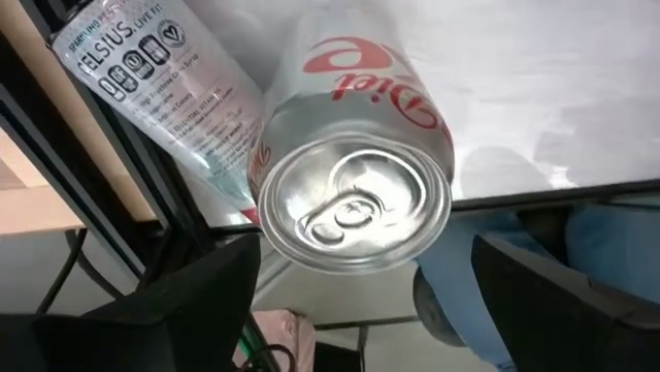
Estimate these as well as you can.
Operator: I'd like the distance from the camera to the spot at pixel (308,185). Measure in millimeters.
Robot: 85 mm.
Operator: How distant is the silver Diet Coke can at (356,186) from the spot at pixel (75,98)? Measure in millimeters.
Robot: 204 mm.
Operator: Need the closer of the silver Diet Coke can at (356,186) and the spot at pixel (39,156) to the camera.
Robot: The silver Diet Coke can at (356,186).
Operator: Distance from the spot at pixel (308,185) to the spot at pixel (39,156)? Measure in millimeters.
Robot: 214 mm.
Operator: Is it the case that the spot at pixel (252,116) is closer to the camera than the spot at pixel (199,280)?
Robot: No.
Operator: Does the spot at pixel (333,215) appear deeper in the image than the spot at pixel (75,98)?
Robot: No.
